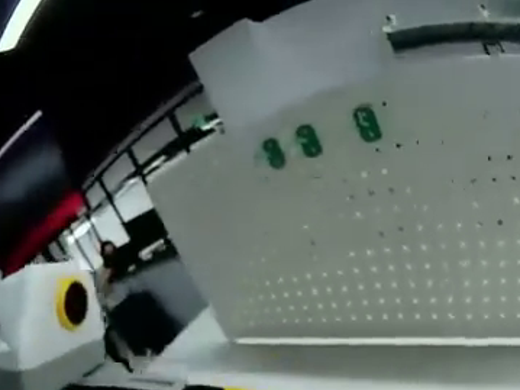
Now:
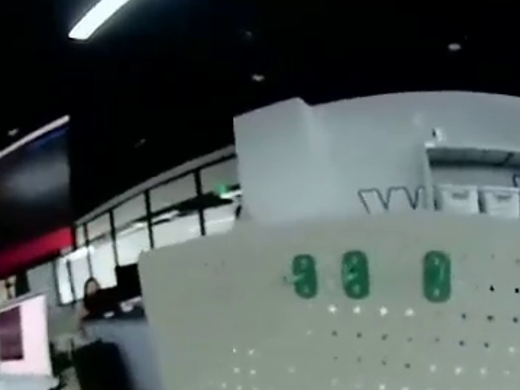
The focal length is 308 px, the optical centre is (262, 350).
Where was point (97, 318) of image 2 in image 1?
[122, 275]
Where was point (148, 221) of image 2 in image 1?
[140, 174]
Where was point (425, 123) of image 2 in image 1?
[378, 12]
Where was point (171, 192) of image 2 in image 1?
[153, 140]
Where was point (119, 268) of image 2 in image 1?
[127, 224]
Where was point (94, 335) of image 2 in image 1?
[125, 292]
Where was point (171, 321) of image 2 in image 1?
[189, 224]
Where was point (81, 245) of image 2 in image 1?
[85, 218]
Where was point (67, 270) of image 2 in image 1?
[77, 247]
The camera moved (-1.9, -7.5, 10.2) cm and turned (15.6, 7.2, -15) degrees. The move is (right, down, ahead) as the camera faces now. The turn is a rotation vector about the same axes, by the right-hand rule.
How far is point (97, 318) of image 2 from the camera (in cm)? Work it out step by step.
Same point in image 1: (122, 275)
Lens distortion: too large to triangulate
Estimated depth ≈ 262.0 cm
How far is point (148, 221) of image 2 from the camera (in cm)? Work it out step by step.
Same point in image 1: (140, 174)
Lens distortion: too large to triangulate
Estimated depth ≈ 423.5 cm
